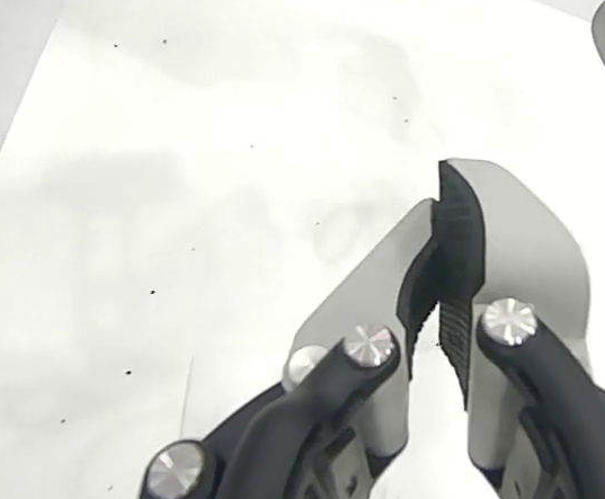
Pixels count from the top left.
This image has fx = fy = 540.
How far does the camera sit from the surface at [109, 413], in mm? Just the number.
301
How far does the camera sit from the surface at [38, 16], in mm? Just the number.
1258
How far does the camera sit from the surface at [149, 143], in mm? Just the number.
370
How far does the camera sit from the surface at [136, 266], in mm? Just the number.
335
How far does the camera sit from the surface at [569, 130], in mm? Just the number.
483
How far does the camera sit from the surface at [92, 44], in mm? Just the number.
390
